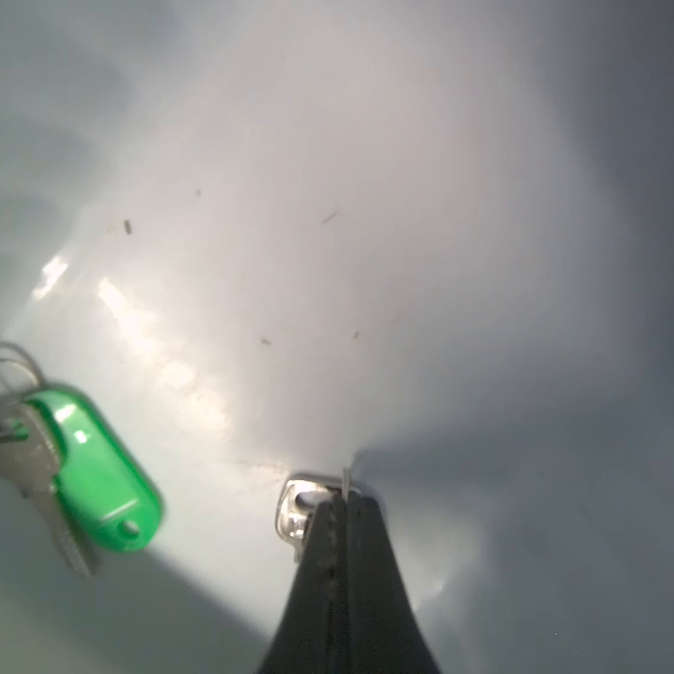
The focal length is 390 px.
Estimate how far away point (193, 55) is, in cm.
8.5
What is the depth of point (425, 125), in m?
0.086
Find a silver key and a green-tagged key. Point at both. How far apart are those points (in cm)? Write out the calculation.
Silver key: pixel (24, 461), depth ≈ 10.5 cm
Green-tagged key: pixel (109, 497), depth ≈ 11.0 cm
Gap in the image plane ≈ 2.3 cm
Depth gap = 11.0 - 10.5 = 0.5 cm
Total distance = sqrt(gap in the image plane^2 + depth gap^2) = sqrt(2.3^2 + 0.5^2) = 2.4 cm
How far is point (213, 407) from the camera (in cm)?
10.0
